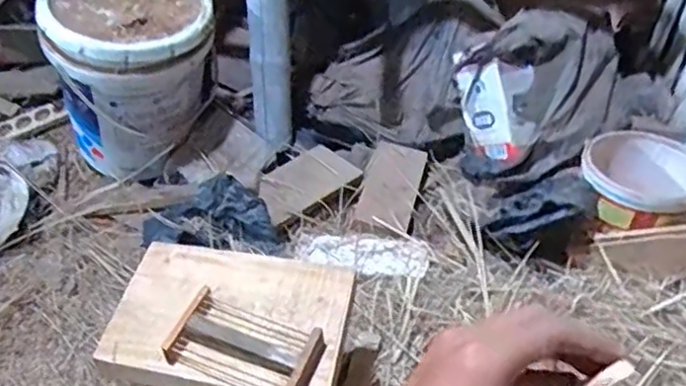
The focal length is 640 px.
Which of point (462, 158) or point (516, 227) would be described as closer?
point (516, 227)

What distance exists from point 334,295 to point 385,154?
1.723ft

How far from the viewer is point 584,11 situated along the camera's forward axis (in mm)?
1428

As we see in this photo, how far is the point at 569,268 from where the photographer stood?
101.9 cm

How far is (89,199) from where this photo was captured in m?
1.134

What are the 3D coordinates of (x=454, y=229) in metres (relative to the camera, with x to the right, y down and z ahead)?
(0.195, 0.066, 1.177)

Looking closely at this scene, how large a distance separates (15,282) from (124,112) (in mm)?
343

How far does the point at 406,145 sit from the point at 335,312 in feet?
1.892

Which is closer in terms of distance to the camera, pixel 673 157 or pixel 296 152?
pixel 673 157

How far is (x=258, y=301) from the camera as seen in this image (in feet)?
2.576

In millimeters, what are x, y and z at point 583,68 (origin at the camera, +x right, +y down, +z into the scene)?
(435, -228, 1232)

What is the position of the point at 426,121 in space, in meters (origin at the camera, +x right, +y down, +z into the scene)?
(0.159, -0.139, 1.270)

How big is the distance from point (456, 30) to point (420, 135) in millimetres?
226

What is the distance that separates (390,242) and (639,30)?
0.767 m

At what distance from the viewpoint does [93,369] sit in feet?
2.993

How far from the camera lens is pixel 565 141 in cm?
118.5

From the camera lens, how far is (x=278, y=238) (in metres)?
1.100

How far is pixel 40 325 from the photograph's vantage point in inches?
37.03

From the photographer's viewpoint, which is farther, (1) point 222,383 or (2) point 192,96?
(2) point 192,96

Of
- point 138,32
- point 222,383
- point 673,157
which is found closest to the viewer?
point 222,383

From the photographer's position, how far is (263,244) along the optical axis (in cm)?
109.5

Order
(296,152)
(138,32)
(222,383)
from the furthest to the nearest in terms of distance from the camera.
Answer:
(296,152) → (138,32) → (222,383)

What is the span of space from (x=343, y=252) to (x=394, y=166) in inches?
9.09
